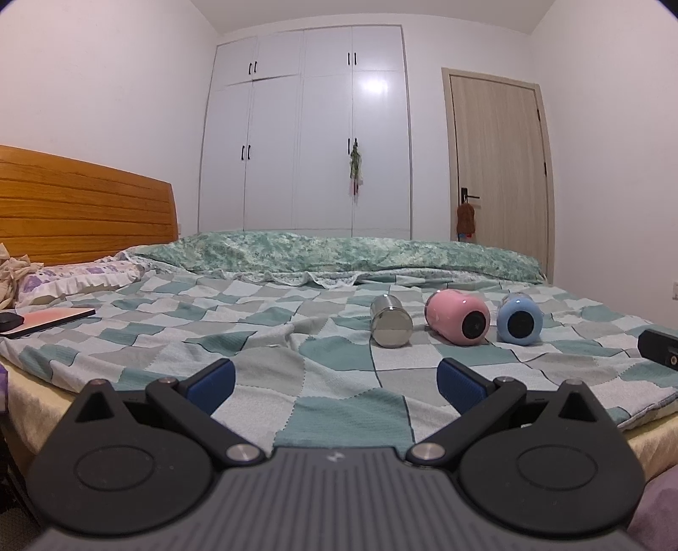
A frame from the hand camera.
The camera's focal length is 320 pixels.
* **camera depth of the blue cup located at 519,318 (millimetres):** 455
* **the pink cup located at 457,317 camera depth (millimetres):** 473
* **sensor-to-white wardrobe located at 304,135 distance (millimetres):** 2337
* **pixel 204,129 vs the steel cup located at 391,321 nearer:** steel cup located at 391,321
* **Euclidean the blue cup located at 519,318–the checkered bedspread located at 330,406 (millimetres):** 355
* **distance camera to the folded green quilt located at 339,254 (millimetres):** 1241
